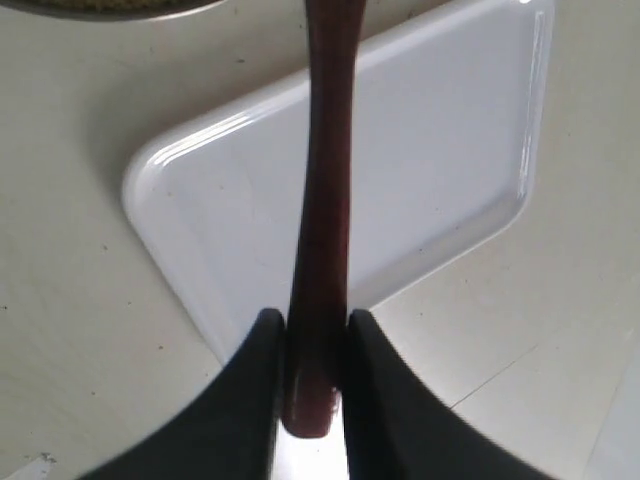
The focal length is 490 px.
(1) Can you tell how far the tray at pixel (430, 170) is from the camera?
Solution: The camera is 33 centimetres from the tray at pixel (430, 170).
